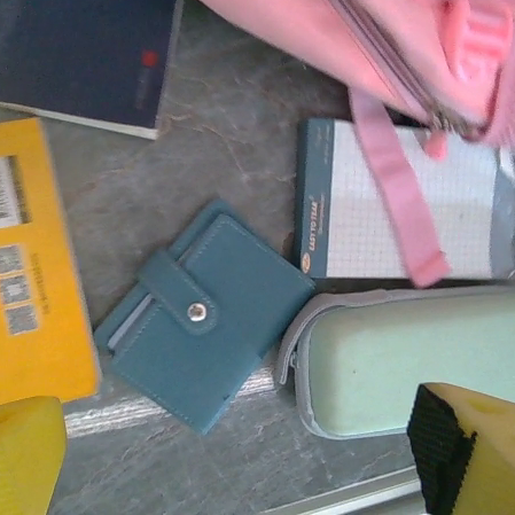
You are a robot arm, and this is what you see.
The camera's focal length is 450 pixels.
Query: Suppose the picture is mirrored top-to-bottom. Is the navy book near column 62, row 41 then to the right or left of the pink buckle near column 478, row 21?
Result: left
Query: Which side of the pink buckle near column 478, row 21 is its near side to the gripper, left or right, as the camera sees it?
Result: left
